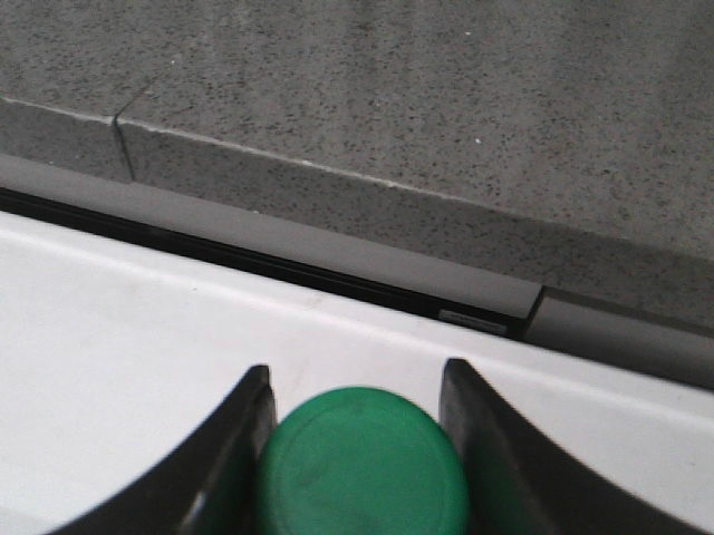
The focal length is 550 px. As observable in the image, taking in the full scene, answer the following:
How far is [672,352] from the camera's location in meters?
0.30

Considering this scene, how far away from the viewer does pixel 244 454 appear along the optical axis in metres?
0.09

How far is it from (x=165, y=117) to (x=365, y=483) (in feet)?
0.74

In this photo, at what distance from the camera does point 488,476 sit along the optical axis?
0.274 ft

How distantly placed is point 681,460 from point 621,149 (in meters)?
0.16

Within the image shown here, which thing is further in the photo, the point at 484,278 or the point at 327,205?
the point at 484,278

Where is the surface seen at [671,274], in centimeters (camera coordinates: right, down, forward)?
(13.9, 0.9, 24.2)

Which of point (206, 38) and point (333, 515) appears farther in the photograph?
point (206, 38)

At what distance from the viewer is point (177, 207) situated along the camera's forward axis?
0.33 metres

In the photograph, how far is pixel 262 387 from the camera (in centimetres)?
10.0

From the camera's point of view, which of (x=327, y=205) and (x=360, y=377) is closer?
(x=327, y=205)

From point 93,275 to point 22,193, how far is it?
0.09 m

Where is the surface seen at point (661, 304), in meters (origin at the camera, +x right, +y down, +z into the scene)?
(0.142, 0.023, 0.256)

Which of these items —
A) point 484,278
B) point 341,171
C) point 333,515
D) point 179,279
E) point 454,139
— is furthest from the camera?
point 179,279

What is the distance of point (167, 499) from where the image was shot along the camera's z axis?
68 mm

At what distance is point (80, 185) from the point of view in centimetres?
33.5

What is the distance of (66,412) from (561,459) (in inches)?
10.10

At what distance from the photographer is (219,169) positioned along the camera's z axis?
27.1cm

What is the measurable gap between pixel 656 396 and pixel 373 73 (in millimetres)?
235

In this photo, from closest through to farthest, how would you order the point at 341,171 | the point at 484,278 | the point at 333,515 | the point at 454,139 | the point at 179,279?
the point at 333,515 → the point at 341,171 → the point at 454,139 → the point at 484,278 → the point at 179,279

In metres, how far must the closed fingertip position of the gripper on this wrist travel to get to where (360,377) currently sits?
0.18

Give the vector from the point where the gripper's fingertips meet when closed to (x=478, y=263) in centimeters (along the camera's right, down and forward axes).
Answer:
(5.8, -2.7, 15.3)

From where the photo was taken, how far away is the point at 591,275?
0.26 meters

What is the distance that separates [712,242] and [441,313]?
0.14 meters

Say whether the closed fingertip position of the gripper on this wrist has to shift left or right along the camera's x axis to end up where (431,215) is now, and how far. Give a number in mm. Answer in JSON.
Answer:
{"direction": "right", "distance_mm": 33}

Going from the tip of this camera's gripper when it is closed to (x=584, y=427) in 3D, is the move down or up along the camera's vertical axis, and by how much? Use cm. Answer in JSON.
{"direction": "down", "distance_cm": 5.6}

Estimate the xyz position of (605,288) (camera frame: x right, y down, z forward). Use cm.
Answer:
(11.7, 1.6, 25.8)
